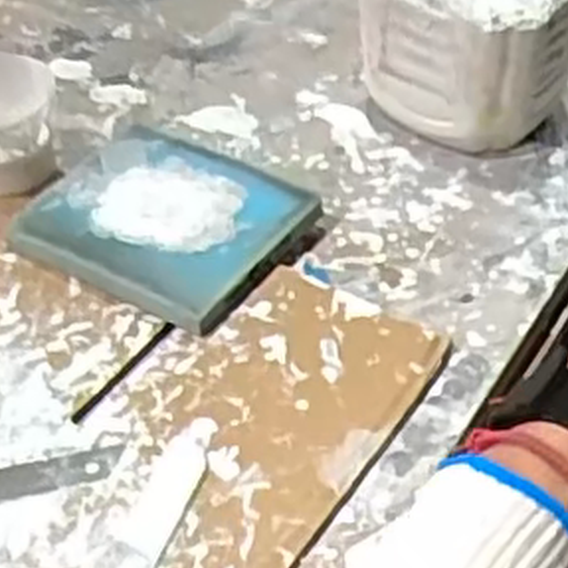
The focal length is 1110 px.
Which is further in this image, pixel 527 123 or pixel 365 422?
pixel 527 123

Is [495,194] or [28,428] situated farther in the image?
[495,194]

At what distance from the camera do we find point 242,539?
425mm

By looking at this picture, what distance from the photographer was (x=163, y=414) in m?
0.471

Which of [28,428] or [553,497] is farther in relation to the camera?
[28,428]

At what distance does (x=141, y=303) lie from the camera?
1.680 feet

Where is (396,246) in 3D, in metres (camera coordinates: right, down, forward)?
(0.056, -0.018, 0.542)

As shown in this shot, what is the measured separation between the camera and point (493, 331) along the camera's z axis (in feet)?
1.634

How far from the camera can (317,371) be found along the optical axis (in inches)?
18.94

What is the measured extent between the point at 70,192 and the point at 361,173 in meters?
0.147

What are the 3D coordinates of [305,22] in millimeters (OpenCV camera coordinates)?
(14, -159, 685)

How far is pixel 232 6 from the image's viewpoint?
0.708 meters

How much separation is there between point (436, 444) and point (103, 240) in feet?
0.607

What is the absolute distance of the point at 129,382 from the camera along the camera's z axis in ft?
1.596

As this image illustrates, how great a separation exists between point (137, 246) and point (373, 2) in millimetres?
178

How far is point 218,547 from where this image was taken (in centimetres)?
42.4

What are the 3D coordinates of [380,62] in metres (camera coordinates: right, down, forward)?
(0.051, -0.115, 0.579)

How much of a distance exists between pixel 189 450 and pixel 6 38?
354 millimetres

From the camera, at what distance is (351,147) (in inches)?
23.61

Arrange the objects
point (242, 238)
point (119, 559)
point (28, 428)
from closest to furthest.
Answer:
point (119, 559) < point (28, 428) < point (242, 238)

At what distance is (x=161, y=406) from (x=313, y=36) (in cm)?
28.8

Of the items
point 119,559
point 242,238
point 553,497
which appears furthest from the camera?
point 242,238

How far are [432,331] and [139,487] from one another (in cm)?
14.6
